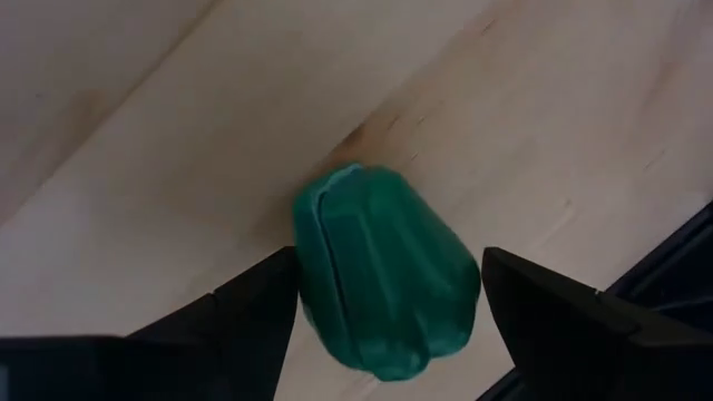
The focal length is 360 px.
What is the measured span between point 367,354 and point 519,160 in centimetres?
8.8

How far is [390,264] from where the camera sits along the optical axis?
0.091 metres

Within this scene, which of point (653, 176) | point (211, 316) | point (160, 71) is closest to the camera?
point (211, 316)

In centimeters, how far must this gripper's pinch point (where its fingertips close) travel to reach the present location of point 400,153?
3.6

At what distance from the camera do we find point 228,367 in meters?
0.062

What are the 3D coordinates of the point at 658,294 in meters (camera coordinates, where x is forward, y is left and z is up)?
(0.180, -0.151, -0.046)

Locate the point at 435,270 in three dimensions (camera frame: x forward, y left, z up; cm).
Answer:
(9.2, -1.9, -1.7)

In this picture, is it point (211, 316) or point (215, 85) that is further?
point (215, 85)

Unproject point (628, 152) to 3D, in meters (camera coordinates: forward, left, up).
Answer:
(0.145, -0.110, 0.021)

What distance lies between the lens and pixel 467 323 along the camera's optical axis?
9.5cm

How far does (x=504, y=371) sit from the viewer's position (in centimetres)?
18.4

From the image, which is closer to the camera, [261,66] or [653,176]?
[261,66]

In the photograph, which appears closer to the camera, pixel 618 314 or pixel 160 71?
pixel 618 314

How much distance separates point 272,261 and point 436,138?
0.065m

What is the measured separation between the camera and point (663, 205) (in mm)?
165

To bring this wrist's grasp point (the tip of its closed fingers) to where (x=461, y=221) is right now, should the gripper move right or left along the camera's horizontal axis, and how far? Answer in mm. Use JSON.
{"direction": "right", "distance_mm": 28}

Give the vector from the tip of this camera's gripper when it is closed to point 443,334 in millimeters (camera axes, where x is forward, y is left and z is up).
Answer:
(-17, -12, -15)

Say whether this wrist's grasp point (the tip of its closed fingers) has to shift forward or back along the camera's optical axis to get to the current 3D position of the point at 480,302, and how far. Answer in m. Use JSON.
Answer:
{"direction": "forward", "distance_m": 0.048}

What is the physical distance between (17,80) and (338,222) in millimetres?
80

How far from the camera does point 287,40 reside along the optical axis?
0.307 feet

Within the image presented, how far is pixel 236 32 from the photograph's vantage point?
9.0cm

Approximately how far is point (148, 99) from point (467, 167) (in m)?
0.099

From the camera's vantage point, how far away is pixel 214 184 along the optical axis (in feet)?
0.339

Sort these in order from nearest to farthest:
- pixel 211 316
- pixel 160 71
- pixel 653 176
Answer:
pixel 211 316 → pixel 160 71 → pixel 653 176

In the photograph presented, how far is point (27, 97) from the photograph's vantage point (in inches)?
3.26

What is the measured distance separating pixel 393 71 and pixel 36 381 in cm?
9.9

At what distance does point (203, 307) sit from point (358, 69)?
7.3 centimetres
